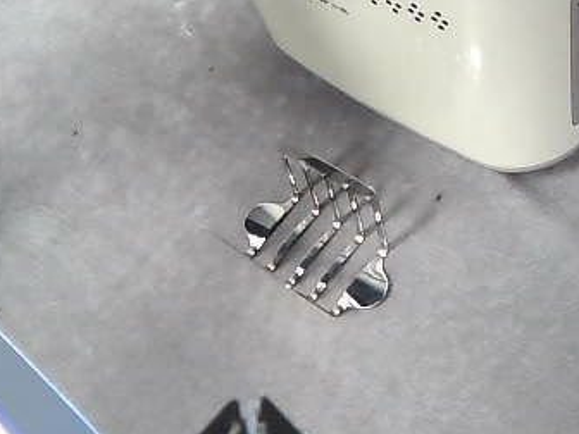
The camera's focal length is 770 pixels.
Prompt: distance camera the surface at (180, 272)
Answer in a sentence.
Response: That's 52.5 centimetres.

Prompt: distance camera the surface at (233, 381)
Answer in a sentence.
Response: That's 47.7 centimetres.

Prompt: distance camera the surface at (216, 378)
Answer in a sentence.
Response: That's 48.1 centimetres.

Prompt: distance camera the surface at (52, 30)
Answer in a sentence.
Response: That's 67.6 centimetres.

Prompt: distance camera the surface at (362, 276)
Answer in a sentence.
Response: That's 48.1 centimetres.

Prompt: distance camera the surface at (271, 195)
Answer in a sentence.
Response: That's 53.0 centimetres.

